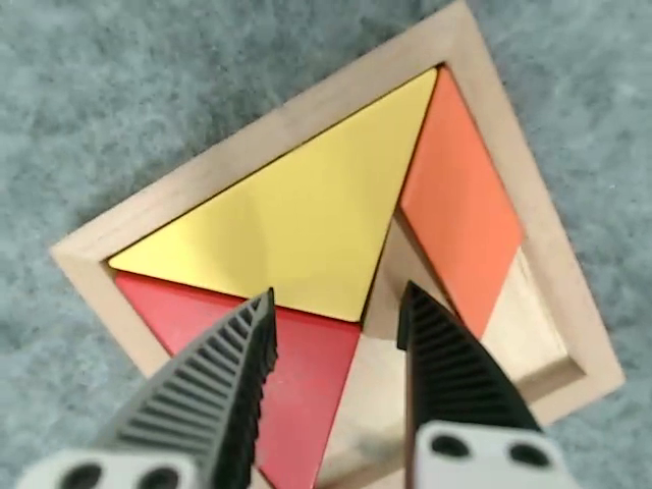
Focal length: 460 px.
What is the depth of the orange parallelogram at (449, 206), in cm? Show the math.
Physical size ≈ 2.5 cm
Endpoints: (411, 225), (501, 183)
Size in pixels = √((501 - 411)² + (225 - 183)²) = 99 px
Depth = focal length × physical size / size in pixels = 460 × 2.5 / 99 = 11.6 cm
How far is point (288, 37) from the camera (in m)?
0.11
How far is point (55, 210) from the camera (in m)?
0.13
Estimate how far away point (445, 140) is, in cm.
10.9
